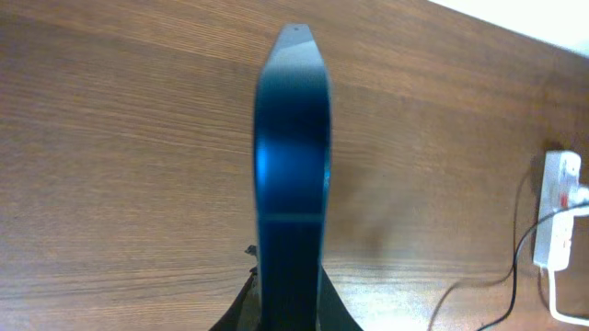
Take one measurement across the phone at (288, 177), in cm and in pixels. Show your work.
Actual span ≈ 1.3 cm
Endpoints: (254, 177), (329, 177)
Span in the image = 329 - 254 = 75 px
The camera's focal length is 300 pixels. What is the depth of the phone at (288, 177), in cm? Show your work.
Distance from the camera = focal length * actual span / span in the image = 300 * 1.3 / 75 = 5.2 cm
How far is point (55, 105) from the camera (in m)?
0.293
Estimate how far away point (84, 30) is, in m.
0.300
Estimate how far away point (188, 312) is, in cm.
34.0
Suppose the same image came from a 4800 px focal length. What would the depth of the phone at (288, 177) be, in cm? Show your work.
Distance from the camera = focal length * actual span / span in the image = 4800 * 1.3 / 75 = 83.2 cm
